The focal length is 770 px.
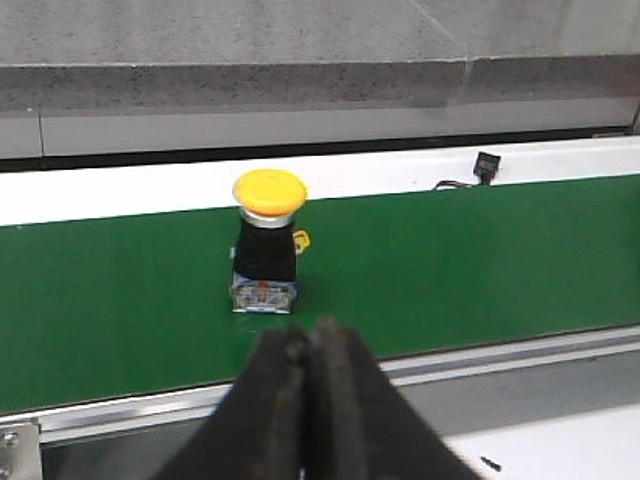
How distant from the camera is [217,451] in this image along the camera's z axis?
0.077 meters

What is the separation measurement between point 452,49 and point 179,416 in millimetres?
461

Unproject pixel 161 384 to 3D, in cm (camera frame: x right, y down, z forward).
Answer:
(-7.7, 7.0, 37.4)

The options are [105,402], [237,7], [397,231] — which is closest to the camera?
[105,402]

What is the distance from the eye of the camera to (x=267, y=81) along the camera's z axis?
649 mm

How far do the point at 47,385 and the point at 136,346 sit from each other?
0.046m

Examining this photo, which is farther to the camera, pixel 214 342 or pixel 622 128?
pixel 622 128

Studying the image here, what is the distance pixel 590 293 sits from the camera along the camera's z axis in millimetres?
476

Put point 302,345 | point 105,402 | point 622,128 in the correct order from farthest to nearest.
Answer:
point 622,128, point 105,402, point 302,345

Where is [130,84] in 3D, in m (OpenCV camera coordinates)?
(-0.154, -0.126, 0.616)

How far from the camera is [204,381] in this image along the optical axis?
0.380 metres

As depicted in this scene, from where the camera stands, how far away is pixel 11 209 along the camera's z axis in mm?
591

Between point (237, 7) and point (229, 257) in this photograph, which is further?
point (237, 7)

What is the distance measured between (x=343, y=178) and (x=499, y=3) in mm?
303

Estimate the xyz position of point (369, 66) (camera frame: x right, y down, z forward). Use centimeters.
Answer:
(4.4, -15.2, 66.7)

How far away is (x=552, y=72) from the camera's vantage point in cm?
72.6

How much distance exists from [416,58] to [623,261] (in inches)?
10.61

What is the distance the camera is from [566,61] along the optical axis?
0.723m

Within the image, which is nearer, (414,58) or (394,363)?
(394,363)

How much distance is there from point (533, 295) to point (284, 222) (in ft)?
0.547

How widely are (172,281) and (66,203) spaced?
0.692ft

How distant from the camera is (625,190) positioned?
583mm

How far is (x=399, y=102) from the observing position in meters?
0.699
